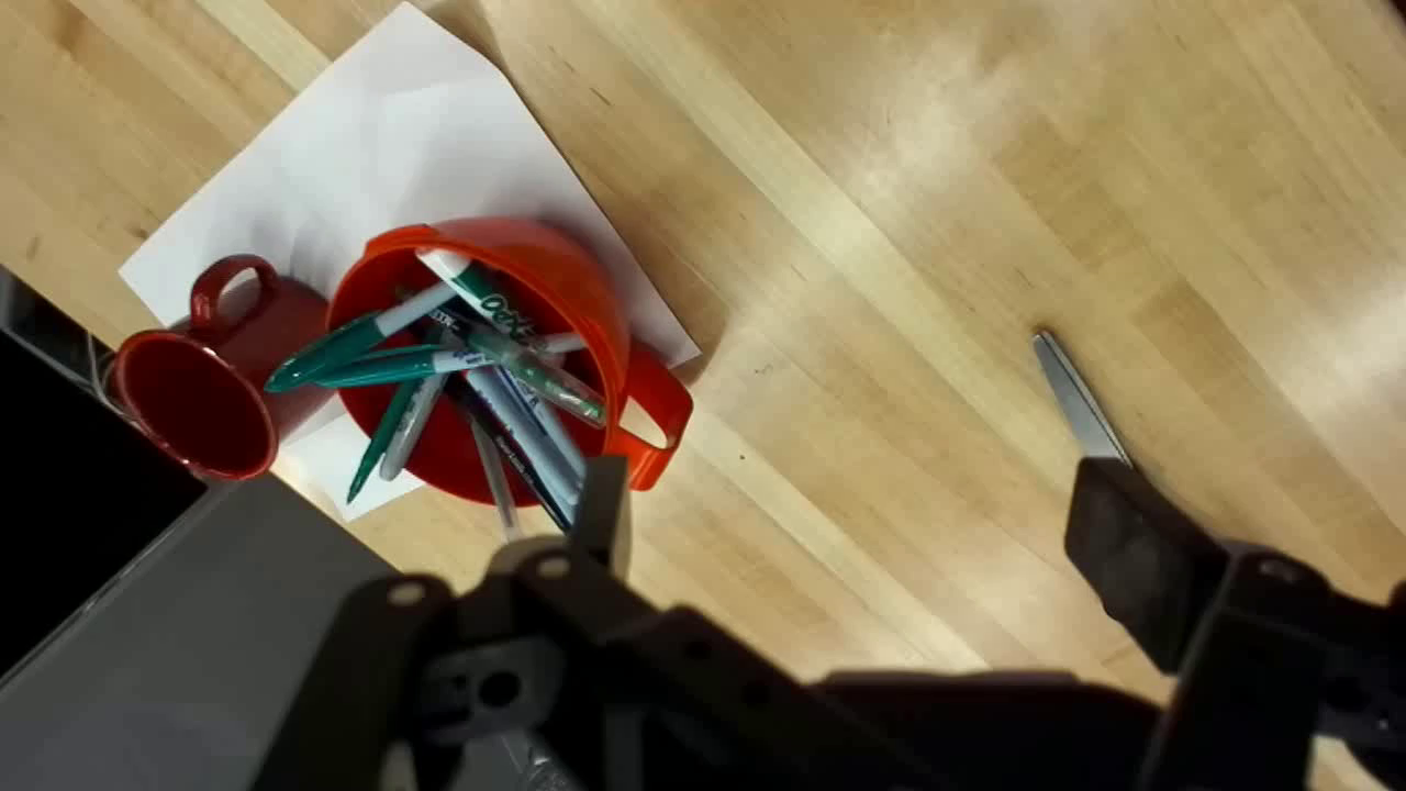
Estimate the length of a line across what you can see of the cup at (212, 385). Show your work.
True size: about 11.6 cm
Opposite edges: (160, 446), (301, 283)
Apparent size = sqrt((301 - 160)^2 + (446 - 283)^2) = 216 px
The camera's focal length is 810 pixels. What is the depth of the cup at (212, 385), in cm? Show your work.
Depth = focal length * true size / apparent size = 810 * 11.6 / 216 = 43.5 cm
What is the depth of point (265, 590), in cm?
140.6
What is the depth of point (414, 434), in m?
0.386
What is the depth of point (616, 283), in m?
0.398
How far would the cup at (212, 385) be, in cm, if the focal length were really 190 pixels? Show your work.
Depth = focal length * true size / apparent size = 190 * 11.6 / 216 = 10.2 cm
